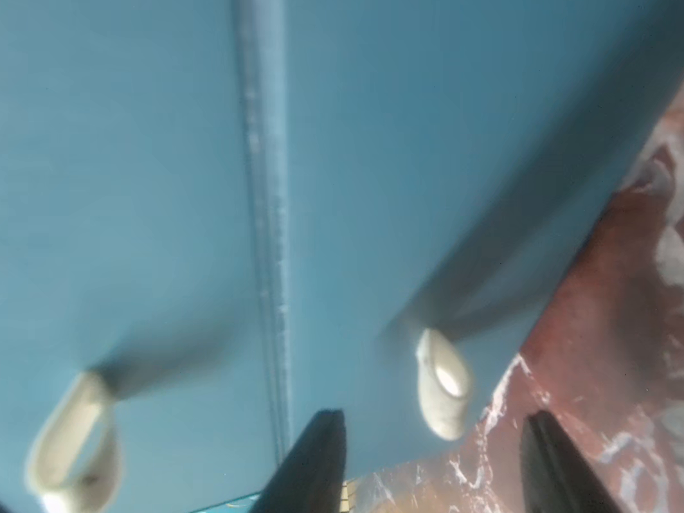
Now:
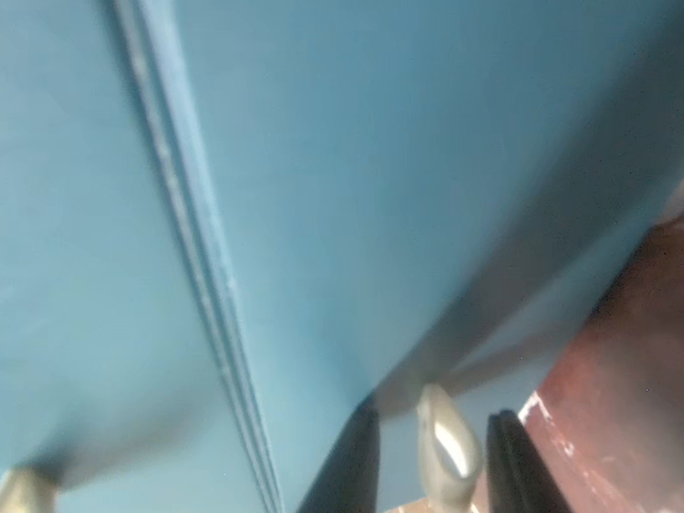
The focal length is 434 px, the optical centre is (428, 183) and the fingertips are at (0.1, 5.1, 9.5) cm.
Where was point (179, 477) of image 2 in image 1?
[211, 399]
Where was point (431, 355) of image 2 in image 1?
[431, 302]
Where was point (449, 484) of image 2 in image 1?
[444, 403]
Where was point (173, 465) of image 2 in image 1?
[209, 386]
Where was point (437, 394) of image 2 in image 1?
[436, 338]
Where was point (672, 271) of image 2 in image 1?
[629, 228]
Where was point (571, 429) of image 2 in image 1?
[547, 380]
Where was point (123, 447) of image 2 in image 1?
[173, 359]
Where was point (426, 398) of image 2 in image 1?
[426, 341]
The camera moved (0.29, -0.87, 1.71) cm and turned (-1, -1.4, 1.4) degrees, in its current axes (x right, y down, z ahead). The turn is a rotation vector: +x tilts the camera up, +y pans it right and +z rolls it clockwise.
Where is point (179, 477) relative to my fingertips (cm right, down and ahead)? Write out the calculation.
Match in image 1: (211, 399)
Lens distortion: small
Without the rotation = (211, 399) rotated by (1, 1.4, -1.4) degrees = (231, 392)
Parallax in y = 392 - 477 = -85 px
Pixels from centre = 392 - 183 = 209 px
Depth = (focal length * move down - pixels from centre * move ahead) / parallax = (434 * (-0.87) - 209 * 1.71) / (-85) = (-377.58 - 357.39) / (-85) = -734.97 / (-85) = 8.6 cm
Right of the camera ≈ -5.0 cm
Down from the camera ≈ 5.5 cm
From the fingertips = (right, down, depth) - fingertips = (-5.0, 5.5, 8.6) - (0.1, 5.1, 9.5) = (-5.1, 0.4, -0.9) cm
Would the fingertips close on that exact spot? no
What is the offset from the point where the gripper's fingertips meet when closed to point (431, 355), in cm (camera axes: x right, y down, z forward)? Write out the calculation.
Match in image 1: (431, 302)
Lens distortion: small
Without the rotation = (431, 302) rotated by (1, 1.4, -1.4) degrees = (444, 294)
Parallax in y = 294 - 355 = -61 px
Pixels from centre = 294 - 183 = 111 px
Depth = (focal length * move down - pixels from centre * move ahead) / parallax = (434 * (-0.87) - 111 * 1.71) / (-61) = (-377.58 - 189.81) / (-61) = -567.39 / (-61) = 9.3 cm
Right of the camera ≈ 0.1 cm
Down from the camera ≈ 3.4 cm
From the fingertips = (right, down, depth) - fingertips = (0.1, 3.4, 9.3) - (0.1, 5.1, 9.5) = (0.0, -1.7, -0.2) cm
Would the fingertips close on that exact spot? maybe
